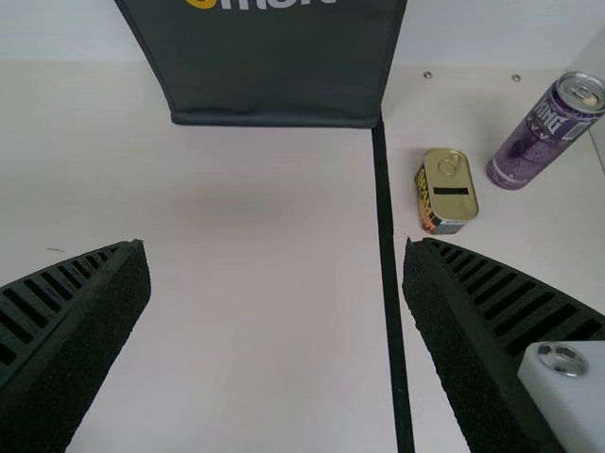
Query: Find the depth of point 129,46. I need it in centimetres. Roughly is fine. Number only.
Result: 57
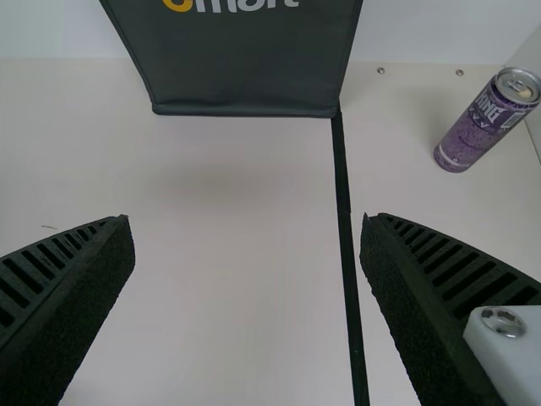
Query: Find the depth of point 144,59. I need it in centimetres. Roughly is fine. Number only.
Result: 45
